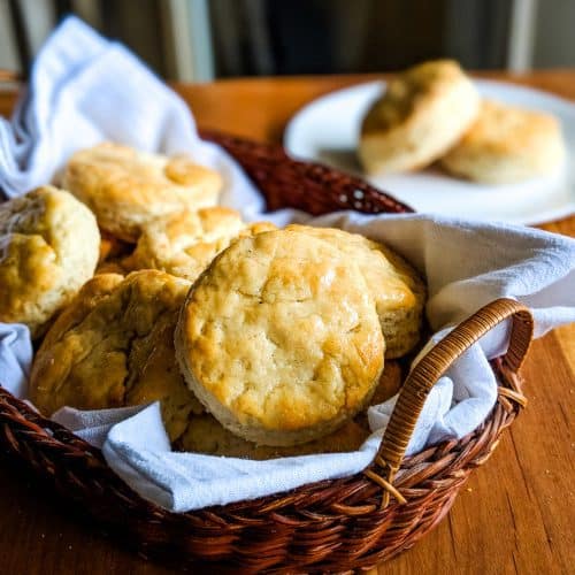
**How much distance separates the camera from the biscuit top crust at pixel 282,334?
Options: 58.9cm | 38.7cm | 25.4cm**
38.7cm

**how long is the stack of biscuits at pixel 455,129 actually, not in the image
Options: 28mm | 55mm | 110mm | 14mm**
110mm

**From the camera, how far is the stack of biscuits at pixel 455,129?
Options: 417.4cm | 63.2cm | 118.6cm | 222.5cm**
63.2cm

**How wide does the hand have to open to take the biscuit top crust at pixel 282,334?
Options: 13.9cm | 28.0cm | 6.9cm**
6.9cm

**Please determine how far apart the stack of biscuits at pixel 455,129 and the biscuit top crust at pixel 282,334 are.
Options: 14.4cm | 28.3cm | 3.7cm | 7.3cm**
28.3cm

